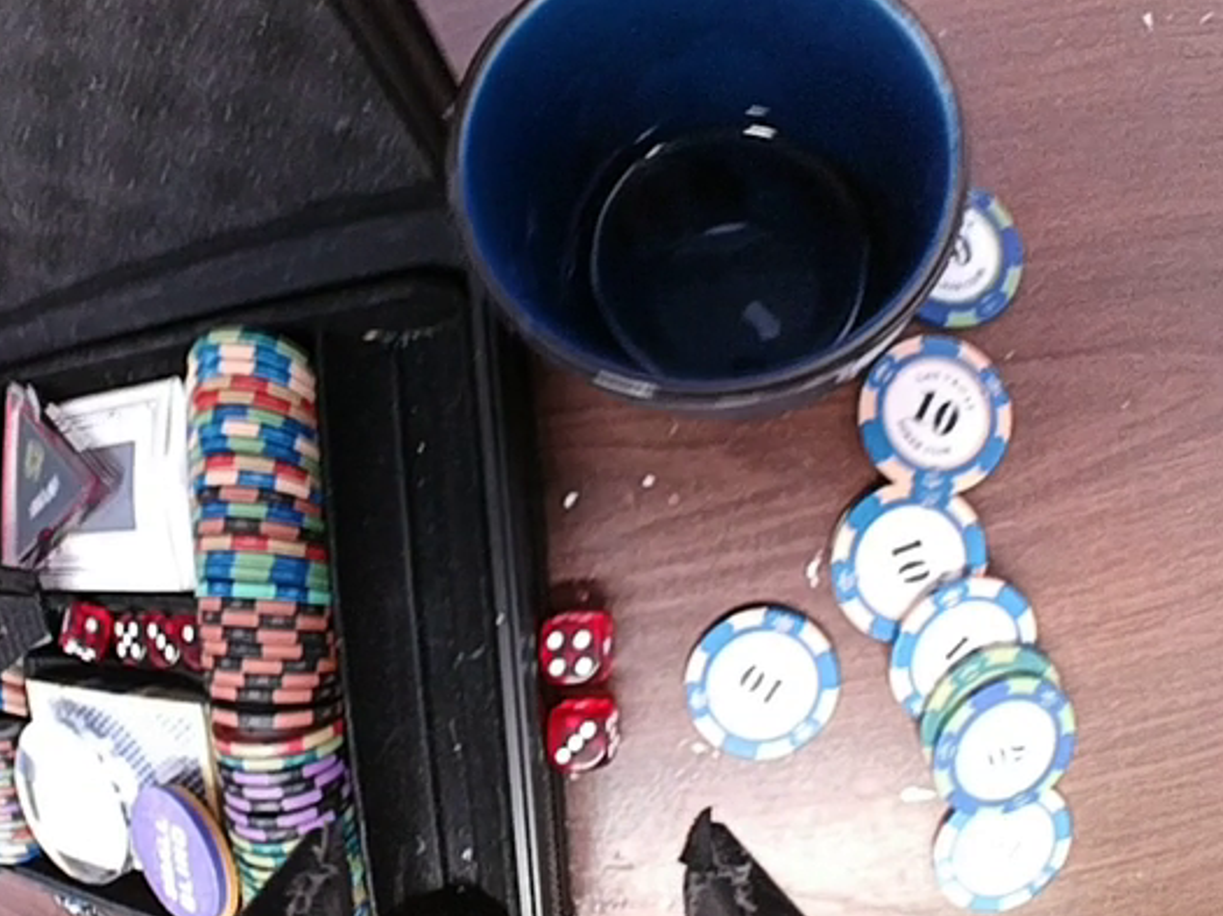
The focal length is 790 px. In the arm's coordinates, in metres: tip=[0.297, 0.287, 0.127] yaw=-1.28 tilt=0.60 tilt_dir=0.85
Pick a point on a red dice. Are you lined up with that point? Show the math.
Red dice: at (581, 737)
Going straight down, the gripper lands at: (666, 681)
Error right in the picture ≈ -0.019 m
Error up in the picture ≈ -0.012 m
Picture right, in the arm's axes = (cos(yaw), sin(yaw)) = (cos(-1.28), sin(-1.28)) = (0.287, -0.958)
Picture up, in the arm's axes = (-sin(yaw), cos(yaw)) = (0.958, 0.287)
Move = error right × picture right + error up × picture up = -0.019 × (0.287, -0.958) + (-0.012) × (0.958, 0.287) = (-0.017, 0.015) m
Target = tip + move = (0.297, 0.287) + (-0.017, 0.015) = (0.280, 0.302) m
Distance to move = √((-0.017)² + 0.015²) = 0.023 m
Lined up (within 0.02 m)? 0.023 ≥ 0.02, so no
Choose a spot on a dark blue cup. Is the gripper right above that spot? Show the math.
Dark blue cup: at (707, 29)
Going straight down, the gripper lands at: (666, 681)
Error right in the picture ≈ 0.027 m
Error up in the picture ≈ 0.144 m
Picture right, in the arm's axes = (cos(yaw), sin(yaw)) = (cos(-1.28), sin(-1.28)) = (0.287, -0.958)
Picture up, in the arm's axes = (-sin(yaw), cos(yaw)) = (0.958, 0.287)
Move = error right × picture right + error up × picture up = 0.027 × (0.287, -0.958) + 0.144 × (0.958, 0.287) = (0.146, 0.015) m
Target = tip + move = (0.297, 0.287) + (0.146, 0.015) = (0.443, 0.302) m
Distance to move = √(0.146² + 0.015²) = 0.147 m
Lined up (within 0.02 m)? 0.147 ≥ 0.02, so no
